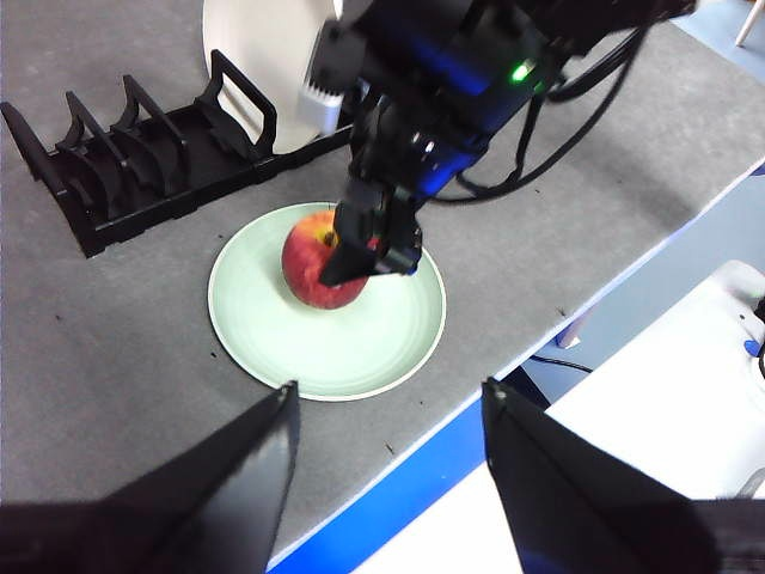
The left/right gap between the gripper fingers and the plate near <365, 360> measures 2.2 centimetres left.
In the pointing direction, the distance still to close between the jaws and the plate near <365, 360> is 28.4 centimetres.
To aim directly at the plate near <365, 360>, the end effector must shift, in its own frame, down.
